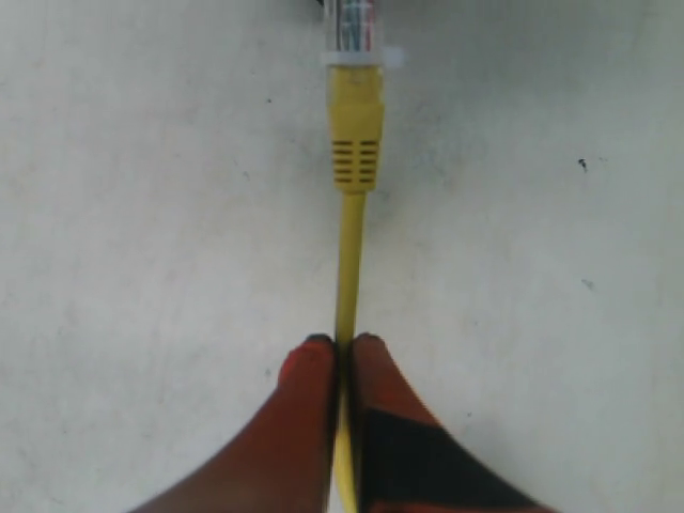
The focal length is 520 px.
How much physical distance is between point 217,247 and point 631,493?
155 mm

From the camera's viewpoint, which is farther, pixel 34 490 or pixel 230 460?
pixel 34 490

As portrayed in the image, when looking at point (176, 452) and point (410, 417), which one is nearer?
point (410, 417)

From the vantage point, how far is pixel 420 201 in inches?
6.62

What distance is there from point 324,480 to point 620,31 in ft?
0.561

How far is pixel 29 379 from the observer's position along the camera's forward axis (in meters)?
0.160

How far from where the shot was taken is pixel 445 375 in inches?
6.61

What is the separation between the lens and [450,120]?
169mm

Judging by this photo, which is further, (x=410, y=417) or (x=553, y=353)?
(x=553, y=353)

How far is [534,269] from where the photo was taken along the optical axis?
17.0cm

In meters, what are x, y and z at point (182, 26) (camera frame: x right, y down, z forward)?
(-0.049, -0.064, 0.164)

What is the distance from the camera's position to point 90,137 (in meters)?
0.162

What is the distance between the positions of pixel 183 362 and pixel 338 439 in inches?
2.75

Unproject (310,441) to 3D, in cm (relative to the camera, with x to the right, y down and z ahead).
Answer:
(-0.4, 2.9, 7.4)

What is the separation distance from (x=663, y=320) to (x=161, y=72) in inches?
7.01

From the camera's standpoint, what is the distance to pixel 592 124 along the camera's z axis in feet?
0.564

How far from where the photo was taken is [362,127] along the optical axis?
111 mm

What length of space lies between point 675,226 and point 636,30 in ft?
0.213

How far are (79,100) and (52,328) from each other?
0.069m

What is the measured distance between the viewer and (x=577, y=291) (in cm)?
17.1

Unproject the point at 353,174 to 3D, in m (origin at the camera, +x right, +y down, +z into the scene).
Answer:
(0.003, -0.013, 0.113)
